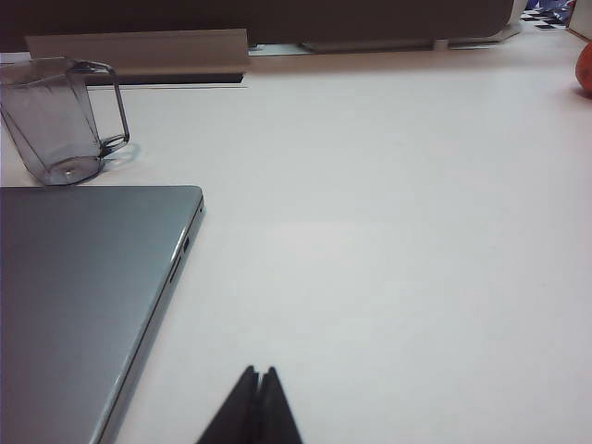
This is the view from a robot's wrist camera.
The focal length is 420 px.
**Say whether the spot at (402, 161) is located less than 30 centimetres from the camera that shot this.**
No.

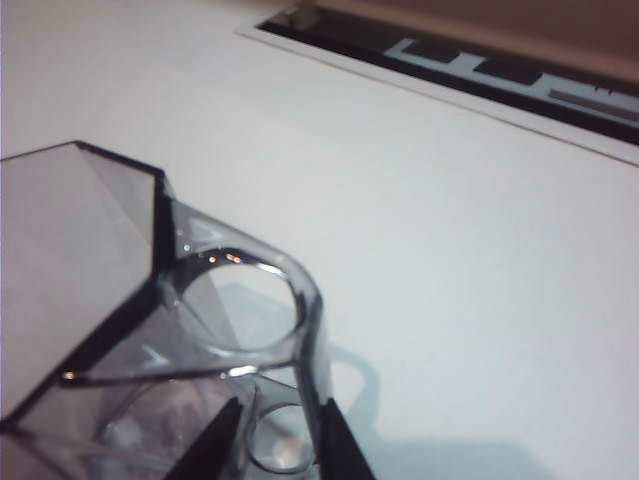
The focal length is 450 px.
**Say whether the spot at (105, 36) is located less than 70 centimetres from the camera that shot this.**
Yes.

